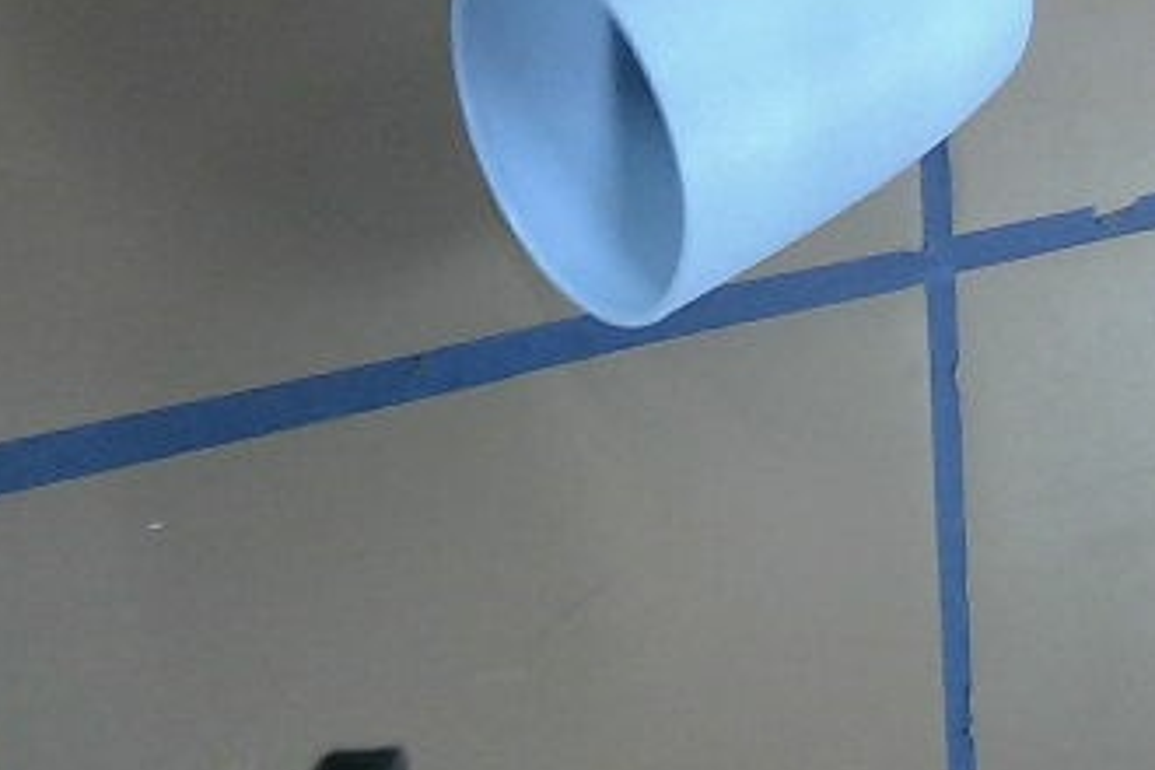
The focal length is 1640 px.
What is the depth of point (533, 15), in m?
0.330
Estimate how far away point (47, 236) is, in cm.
30.4
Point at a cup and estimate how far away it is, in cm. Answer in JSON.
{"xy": [705, 61], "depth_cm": 29.0}
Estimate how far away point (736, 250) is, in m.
0.307
